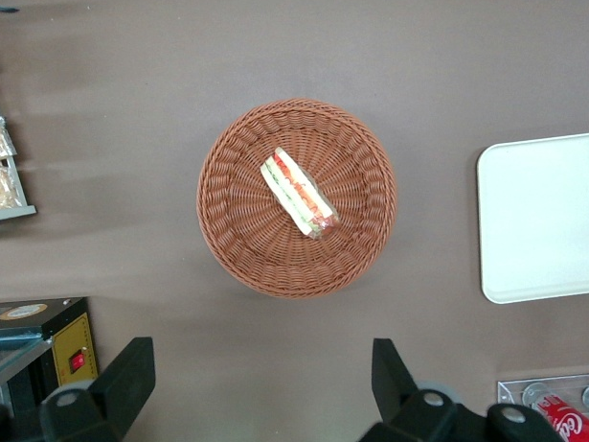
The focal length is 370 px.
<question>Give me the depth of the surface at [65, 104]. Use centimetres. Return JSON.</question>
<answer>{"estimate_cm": 57.3}</answer>
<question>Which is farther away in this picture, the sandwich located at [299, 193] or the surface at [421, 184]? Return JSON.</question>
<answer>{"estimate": "surface at [421, 184]"}</answer>
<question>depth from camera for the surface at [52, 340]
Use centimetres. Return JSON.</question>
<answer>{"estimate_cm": 51.0}</answer>
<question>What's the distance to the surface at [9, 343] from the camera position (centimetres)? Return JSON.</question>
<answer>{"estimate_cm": 48.8}</answer>
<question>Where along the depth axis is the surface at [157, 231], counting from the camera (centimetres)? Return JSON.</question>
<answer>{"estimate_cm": 60.3}</answer>
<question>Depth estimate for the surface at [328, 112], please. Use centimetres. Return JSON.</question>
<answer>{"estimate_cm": 52.5}</answer>
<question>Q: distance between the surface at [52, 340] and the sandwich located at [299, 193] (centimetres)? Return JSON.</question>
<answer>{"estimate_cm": 39.9}</answer>
